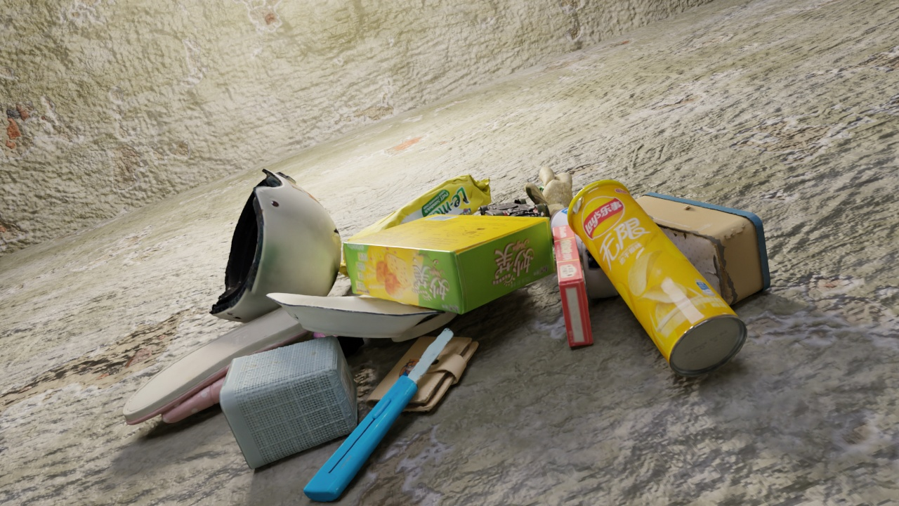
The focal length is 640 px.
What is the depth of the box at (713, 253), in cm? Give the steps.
Edges: (651, 192), (746, 298)
True size ≈ 14.8 cm
Size in the image = sqrt((746 - 651)^2 + (298 - 192)^2) = 142 px
Depth = focal length * true size / size in the image = 640 * 14.8 / 142 = 66.7 cm
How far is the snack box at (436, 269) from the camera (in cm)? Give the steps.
Edges: (345, 263), (555, 263)
True size ≈ 24.9 cm
Size in the image = 555 - 345 = 210 px
Depth = focal length * true size / size in the image = 640 * 24.9 / 210 = 75.9 cm
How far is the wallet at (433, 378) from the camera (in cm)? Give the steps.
Edges: (367, 402), (478, 343)
True size ≈ 13.2 cm
Size in the image = sqrt((478 - 367)^2 + (402 - 343)^2) = 126 px
Depth = focal length * true size / size in the image = 640 * 13.2 / 126 = 67.0 cm
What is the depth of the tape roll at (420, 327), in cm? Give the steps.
Edges: (394, 342), (455, 313)
True size ≈ 8.0 cm
Size in the image = sqrt((455 - 394)^2 + (342 - 313)^2) = 68 px
Depth = focal length * true size / size in the image = 640 * 8.0 / 68 = 75.3 cm
